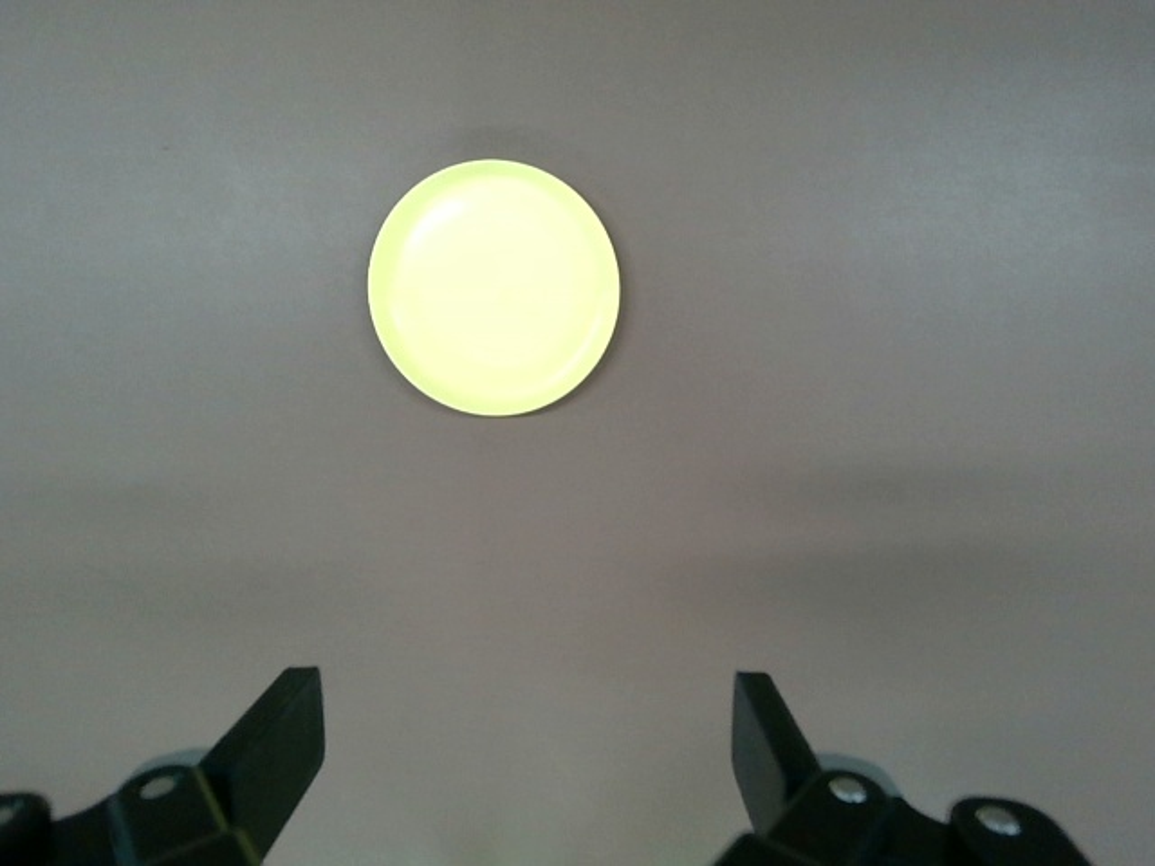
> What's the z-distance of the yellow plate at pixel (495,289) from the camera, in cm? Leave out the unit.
52.0
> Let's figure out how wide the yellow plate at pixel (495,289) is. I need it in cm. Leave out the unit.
18.3
